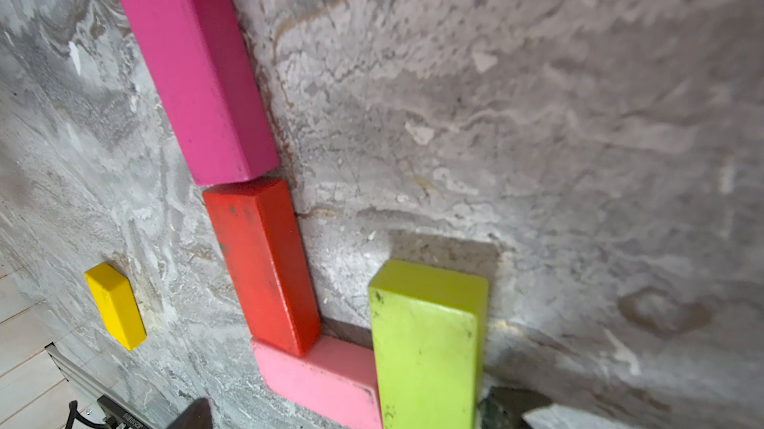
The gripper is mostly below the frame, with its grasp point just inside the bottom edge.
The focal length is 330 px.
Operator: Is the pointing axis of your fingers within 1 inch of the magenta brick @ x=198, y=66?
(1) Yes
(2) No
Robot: 2
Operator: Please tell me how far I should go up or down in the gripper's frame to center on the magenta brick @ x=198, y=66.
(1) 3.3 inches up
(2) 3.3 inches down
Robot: 1
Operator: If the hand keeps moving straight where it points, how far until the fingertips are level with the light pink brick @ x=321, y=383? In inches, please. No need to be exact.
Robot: 1 inch.
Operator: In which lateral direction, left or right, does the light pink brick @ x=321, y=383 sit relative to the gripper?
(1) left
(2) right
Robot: 1
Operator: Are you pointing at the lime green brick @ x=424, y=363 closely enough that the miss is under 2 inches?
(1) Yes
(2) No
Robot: 1
